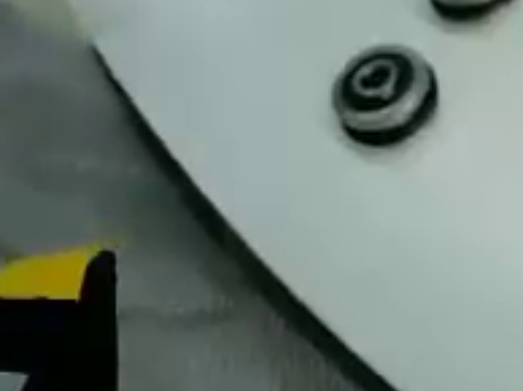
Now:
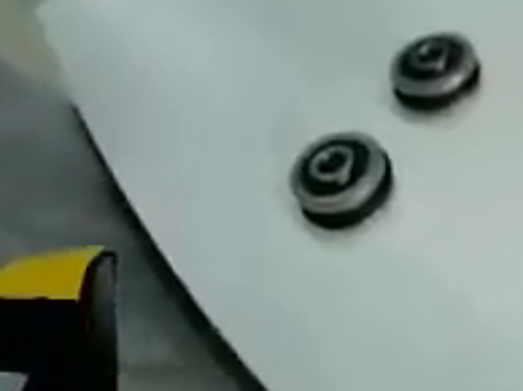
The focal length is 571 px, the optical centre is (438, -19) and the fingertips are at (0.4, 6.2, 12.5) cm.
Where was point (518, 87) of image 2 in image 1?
out of view
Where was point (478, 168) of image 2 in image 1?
[521, 82]
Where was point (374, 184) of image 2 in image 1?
[418, 99]
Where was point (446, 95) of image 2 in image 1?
[485, 4]
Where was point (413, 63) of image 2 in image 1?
out of view
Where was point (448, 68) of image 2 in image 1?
out of view
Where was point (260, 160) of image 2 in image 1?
[295, 84]
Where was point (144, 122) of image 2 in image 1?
[167, 59]
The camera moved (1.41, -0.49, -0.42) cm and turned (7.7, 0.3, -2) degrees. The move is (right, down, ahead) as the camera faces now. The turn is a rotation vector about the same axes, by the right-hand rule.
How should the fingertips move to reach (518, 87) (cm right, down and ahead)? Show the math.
In image 1: out of view, so can't triangulate
Depth by eye ~ 26.5 cm
Right of the camera = (x - centre x) * depth / focal length = (518 - 438) * 26.5 / 571 = 3.7 cm
Down from the camera = (y - centre y) * depth / focal length = (87 - (-19)) * 26.5 / 571 = 4.9 cm
From the fingertips = (right, down, depth) - fingertips = (3.7, 4.9, 26.5) - (0.4, 6.2, 12.5) = (3.3, -1.3, 14.0) cm
Is that point where the fingertips would close? no
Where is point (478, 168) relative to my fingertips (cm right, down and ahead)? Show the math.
In image 1: (521, 82)
Lens distortion: small
With the camera's turn undone = (521, 82) rotated by (-7.7, -0.3, 2) degrees = (516, 166)
Shift in x = 516 - 478 = 38 px
Pixels from centre = 516 - 438 = 78 px
Depth = (focal length * move right - pixels from centre * move ahead) / shift = (571 * 1.41 - 78 * (-0.42)) / 38 = (805.11 - (-32.76)) / 38 = 837.87 / 38 = 22.0 cm
Right of the camera ~ 1.6 cm
Down from the camera ~ 7.5 cm
From the fingertips = (right, down, depth) - fingertips = (1.6, 7.5, 22.0) - (0.4, 6.2, 12.5) = (1.2, 1.3, 9.5) cm
Is that point where the fingertips would close? no
